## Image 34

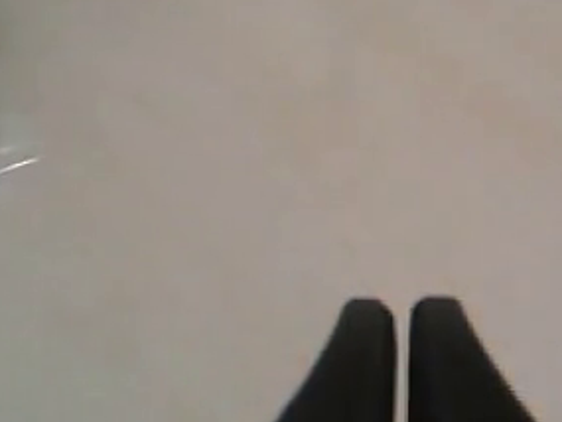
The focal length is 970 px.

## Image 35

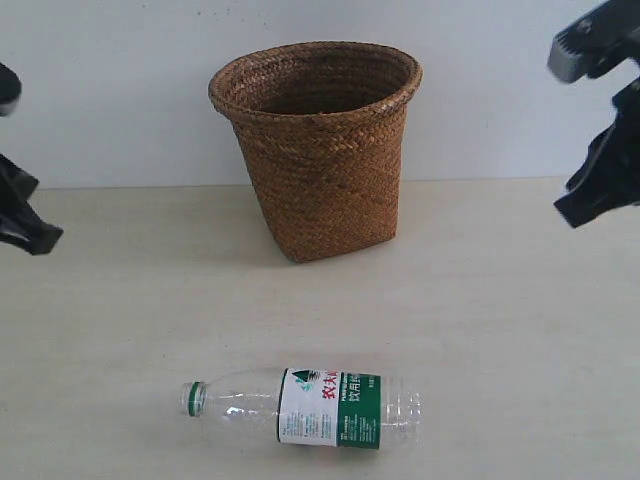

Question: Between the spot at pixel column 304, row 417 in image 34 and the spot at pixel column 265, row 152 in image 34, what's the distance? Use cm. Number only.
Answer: 24.1

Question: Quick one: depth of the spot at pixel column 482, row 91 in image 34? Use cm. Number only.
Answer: 33.0

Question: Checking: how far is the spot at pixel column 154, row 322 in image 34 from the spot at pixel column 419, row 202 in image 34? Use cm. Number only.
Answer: 9.3

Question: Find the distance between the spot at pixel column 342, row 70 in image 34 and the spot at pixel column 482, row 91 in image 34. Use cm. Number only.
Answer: 4.9

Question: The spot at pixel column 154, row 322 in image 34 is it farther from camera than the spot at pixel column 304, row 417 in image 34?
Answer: yes

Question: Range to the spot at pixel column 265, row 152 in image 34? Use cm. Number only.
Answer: 32.8

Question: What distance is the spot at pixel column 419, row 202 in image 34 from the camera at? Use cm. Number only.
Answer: 32.7

